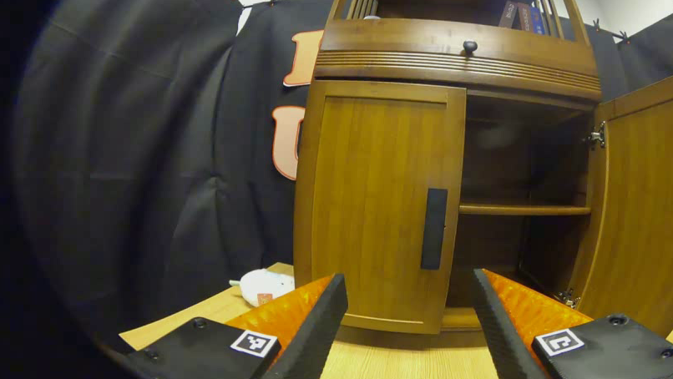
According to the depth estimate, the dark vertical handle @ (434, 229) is 39.6 cm from the camera.
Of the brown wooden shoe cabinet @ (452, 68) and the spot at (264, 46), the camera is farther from the spot at (264, 46).
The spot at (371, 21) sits 43.1 cm from the camera.
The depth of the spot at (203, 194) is 98.1 cm.
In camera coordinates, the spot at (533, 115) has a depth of 44.6 cm.
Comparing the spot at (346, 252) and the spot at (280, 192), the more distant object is the spot at (280, 192).
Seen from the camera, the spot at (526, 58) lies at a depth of 33.9 cm.
